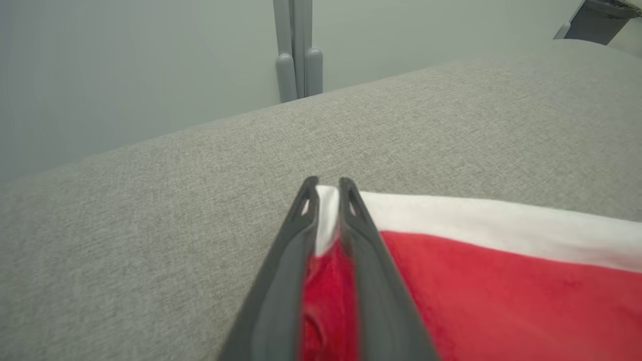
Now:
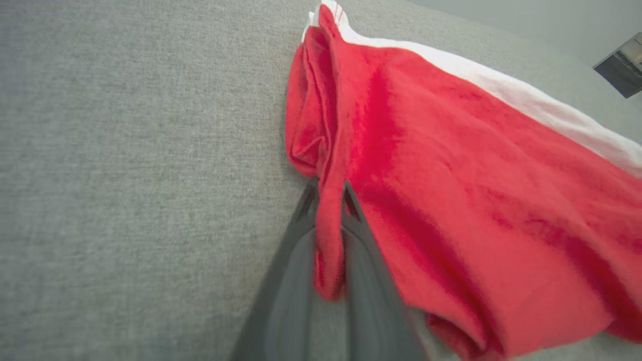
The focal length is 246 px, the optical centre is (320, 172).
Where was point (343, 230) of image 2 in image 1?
moved
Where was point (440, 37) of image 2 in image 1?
[445, 171]
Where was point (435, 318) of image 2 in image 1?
out of view
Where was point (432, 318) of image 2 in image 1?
out of view
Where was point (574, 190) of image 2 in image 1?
out of view
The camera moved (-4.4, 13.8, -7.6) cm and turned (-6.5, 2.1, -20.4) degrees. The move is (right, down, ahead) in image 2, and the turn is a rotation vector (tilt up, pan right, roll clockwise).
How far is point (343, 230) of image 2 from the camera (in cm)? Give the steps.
Same point in image 1: it moved, so can't triangulate
Estimated depth: about 7.7 cm
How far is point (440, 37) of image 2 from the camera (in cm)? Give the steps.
Same point in image 1: (445, 171)
Lens distortion: small
Corrected for the turn = (445, 171) rotated by (6.5, -2.1, 20.4) degrees = (431, 185)
Parallax in y = 185 - 37 = 148 px
Pixels from centre = 185 - 172 = 13 px
Depth = (focal length * move down - pixels from centre * move ahead) / parallax = (246 * 13.8 - 13 * (-7.6)) / 148 = (3394.8 - (-98.8)) / 148 = 3493.6 / 148 = 23.6 cm
